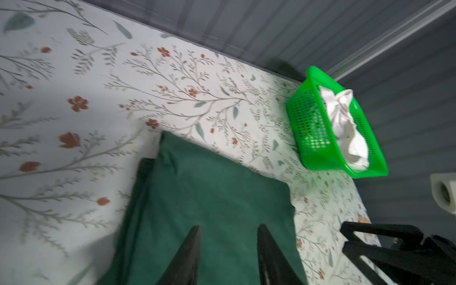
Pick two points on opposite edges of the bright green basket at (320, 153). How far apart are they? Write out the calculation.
Actual span ≈ 21.9 cm
Edge pixels: (306, 75), (349, 175)
Apparent span = sqrt((349 - 306)^2 + (175 - 75)^2) = 109 px
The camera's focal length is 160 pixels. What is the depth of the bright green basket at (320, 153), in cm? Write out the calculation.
Depth = focal length * actual span / apparent span = 160 * 21.9 / 109 = 32.1 cm
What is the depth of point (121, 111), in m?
0.194
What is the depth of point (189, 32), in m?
0.327
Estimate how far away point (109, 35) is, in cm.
21.6
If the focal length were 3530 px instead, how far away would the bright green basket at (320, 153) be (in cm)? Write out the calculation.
Depth = focal length * actual span / apparent span = 3530 * 21.9 / 109 = 709.2 cm
